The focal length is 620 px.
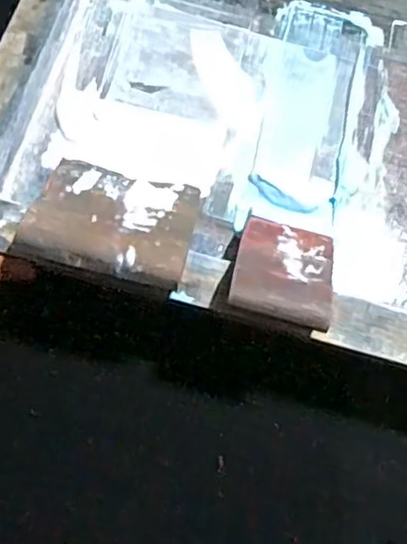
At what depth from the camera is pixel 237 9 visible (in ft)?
1.664

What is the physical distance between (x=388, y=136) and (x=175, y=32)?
19.9cm

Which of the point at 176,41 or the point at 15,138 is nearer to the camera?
the point at 15,138

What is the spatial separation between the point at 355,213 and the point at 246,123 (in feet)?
0.369

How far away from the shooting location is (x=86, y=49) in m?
0.492

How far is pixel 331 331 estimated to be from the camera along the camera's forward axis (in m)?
0.422

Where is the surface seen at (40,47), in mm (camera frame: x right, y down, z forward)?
(-125, -172, 455)

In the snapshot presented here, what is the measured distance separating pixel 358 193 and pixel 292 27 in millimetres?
158

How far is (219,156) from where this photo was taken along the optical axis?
47.9 centimetres

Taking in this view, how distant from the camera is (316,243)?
17.02 inches

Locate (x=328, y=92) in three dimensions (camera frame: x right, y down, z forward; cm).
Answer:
(10.4, -14.9, 49.3)

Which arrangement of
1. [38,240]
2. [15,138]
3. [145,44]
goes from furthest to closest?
[145,44]
[15,138]
[38,240]

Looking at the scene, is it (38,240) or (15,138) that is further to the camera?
(15,138)

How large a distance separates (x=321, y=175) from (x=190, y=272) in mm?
138

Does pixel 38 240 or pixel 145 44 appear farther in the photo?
pixel 145 44

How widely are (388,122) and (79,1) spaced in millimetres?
278

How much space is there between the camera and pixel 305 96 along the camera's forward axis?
1.616ft

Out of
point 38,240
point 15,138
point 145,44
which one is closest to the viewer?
point 38,240

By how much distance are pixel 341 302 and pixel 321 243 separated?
0.140ft

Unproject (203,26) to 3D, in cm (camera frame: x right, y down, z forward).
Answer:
(-0.1, -21.1, 50.4)

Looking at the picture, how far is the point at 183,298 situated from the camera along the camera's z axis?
0.421 meters

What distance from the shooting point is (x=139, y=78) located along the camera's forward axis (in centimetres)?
49.0

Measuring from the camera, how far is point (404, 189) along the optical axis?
479mm
